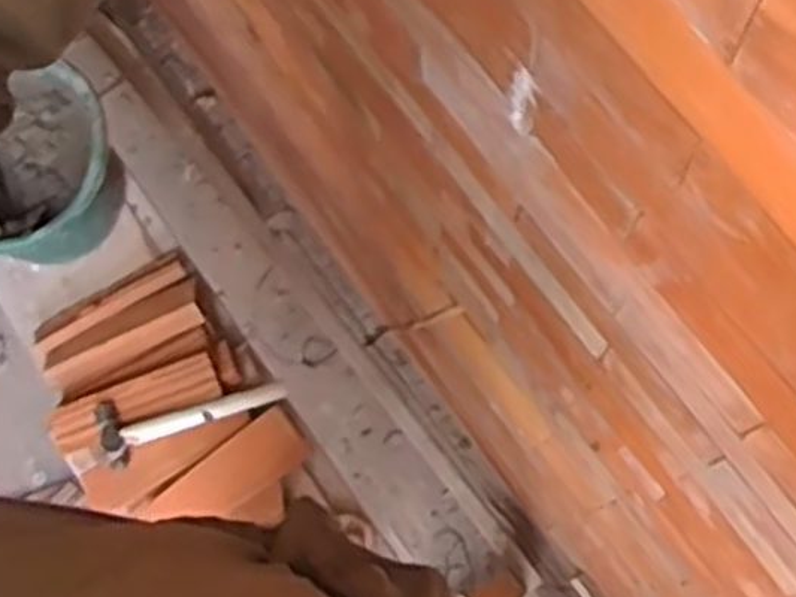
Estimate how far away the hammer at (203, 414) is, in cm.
144.8
